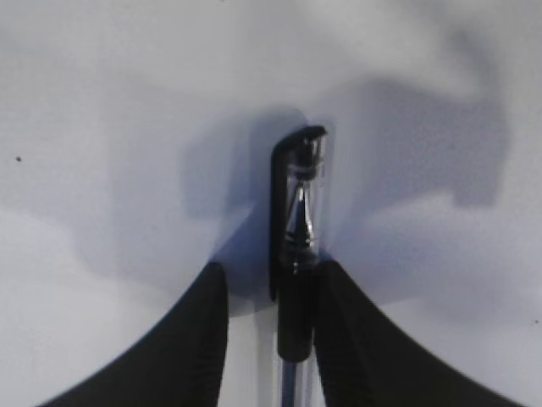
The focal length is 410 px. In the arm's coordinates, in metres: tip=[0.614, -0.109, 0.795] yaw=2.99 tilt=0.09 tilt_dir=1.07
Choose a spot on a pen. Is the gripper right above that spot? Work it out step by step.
Pen: pixel (301, 213)
Spot straight below the gripper: (268, 274)
Offset right in the picture ≈ 0.008 m
Offset up in the picture ≈ 0.025 m
Picture right, in the arm's axes = (cos(yaw), sin(yaw)) = (cos(2.99), sin(2.99)) = (-0.989, 0.151)
Picture up, in the arm's axes = (-sin(yaw), cos(yaw)) = (-0.151, -0.989)
Move = offset right · picture right + offset up · picture up = 0.008 · (-0.989, 0.151) + 0.025 · (-0.151, -0.989) = (-0.012, -0.024) m
New position = tip + move = (0.614, -0.109) + (-0.012, -0.024) = (0.602, -0.133) m
Distance to move = √((-0.012)² + (-0.024)²) = 0.027 m
Lined up (within 0.02 m)? 0.027 ≥ 0.02, so no
